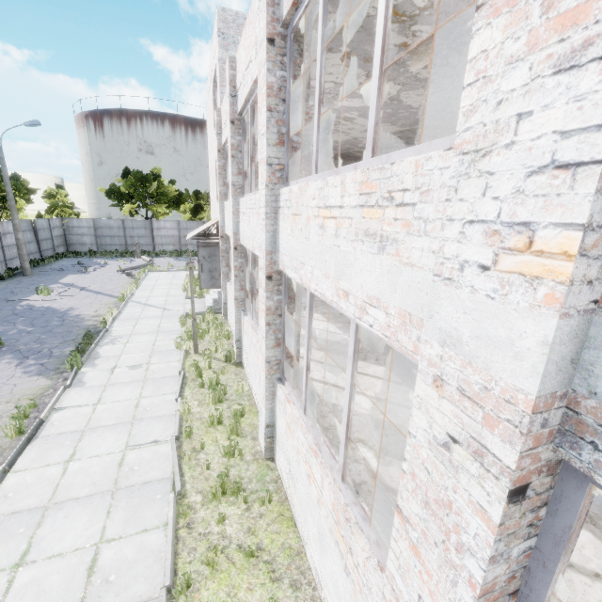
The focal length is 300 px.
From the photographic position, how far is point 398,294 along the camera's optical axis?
2.16 meters

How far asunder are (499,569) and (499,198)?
1690 mm

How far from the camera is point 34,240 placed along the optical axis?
2662 centimetres

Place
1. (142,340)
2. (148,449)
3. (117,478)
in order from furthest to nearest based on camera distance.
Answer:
(142,340) → (148,449) → (117,478)

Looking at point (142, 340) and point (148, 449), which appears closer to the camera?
point (148, 449)

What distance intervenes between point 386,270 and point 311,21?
4.53 m

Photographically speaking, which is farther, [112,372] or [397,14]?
[112,372]

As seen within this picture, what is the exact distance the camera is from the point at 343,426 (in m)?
3.40

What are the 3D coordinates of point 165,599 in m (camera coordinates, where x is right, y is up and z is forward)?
(-1.77, -3.89, 3.92)

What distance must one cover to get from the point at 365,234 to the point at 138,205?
41.5 metres

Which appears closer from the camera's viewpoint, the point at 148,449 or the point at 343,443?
the point at 343,443

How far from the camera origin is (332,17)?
4.57 meters

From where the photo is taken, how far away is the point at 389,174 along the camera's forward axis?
7.13ft

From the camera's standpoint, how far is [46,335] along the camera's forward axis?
1204 centimetres

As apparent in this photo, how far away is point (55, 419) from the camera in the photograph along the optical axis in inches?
289

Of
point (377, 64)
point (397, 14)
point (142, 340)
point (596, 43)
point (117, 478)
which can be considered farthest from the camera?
point (142, 340)

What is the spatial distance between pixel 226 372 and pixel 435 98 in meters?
9.50

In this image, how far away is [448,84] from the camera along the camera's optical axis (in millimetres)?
6676

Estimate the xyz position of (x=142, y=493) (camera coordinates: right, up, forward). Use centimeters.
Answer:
(-291, -353, 552)

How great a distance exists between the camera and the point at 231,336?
41.4 feet

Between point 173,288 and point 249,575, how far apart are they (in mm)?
18047

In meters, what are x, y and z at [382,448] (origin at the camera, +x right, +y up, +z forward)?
(1.40, -2.54, 5.19)

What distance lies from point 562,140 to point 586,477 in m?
1.33
